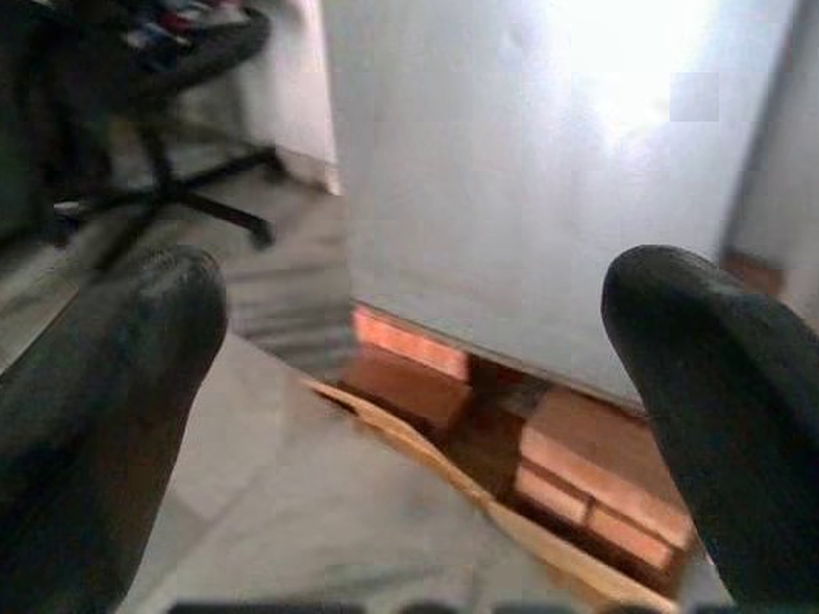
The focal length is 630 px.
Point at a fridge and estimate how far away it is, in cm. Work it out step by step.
Location: (574, 137)
Edges: (322, 5), (750, 147)
Size in the image = sqrt((750 - 322)**2 + (147 - 5)**2) = 451 px
Actual size ~ 45.0 cm
Depth = focal length * actual size / size in the image = 630 * 45.0 / 451 = 62.9 cm
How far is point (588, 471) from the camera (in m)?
0.71
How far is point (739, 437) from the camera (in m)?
0.07
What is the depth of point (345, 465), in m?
0.92
